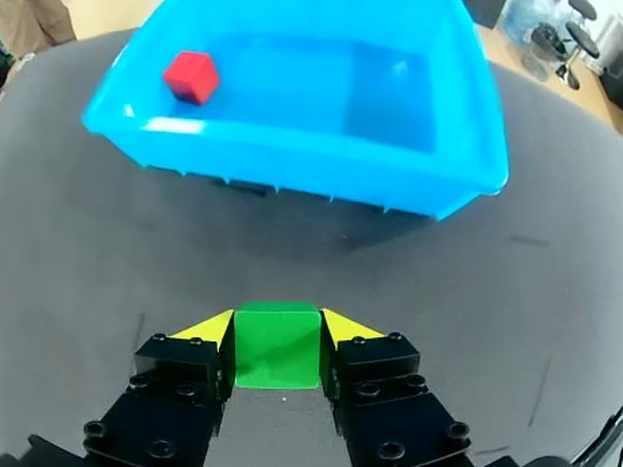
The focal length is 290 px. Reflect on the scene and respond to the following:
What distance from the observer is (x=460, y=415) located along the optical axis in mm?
145

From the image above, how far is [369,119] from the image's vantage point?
0.628 ft

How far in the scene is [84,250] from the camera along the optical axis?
172 millimetres

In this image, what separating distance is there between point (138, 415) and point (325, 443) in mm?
138

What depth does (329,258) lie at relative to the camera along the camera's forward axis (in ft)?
0.565

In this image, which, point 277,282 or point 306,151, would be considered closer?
point 306,151

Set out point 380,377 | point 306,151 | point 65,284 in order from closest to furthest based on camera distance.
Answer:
point 380,377 → point 306,151 → point 65,284

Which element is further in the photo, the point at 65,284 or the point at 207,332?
the point at 65,284

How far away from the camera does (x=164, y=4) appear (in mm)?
142

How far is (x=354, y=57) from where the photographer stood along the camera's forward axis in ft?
0.670

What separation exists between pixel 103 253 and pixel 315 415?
18.5 cm

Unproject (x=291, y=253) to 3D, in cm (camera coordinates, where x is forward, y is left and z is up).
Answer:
(17.3, 1.2, -1.2)

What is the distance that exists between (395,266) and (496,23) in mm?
2002

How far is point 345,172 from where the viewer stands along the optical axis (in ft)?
0.442

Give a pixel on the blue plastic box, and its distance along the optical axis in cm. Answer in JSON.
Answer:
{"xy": [276, 146], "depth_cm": 11.3}

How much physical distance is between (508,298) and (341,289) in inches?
4.80

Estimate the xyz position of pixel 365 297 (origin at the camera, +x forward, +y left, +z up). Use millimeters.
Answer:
(166, -32, -38)

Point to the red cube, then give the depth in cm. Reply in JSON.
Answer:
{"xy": [191, 76], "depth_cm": 16.7}

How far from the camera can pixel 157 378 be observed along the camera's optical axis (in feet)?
0.218

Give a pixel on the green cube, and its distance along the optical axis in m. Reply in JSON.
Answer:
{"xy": [279, 343], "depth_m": 0.104}
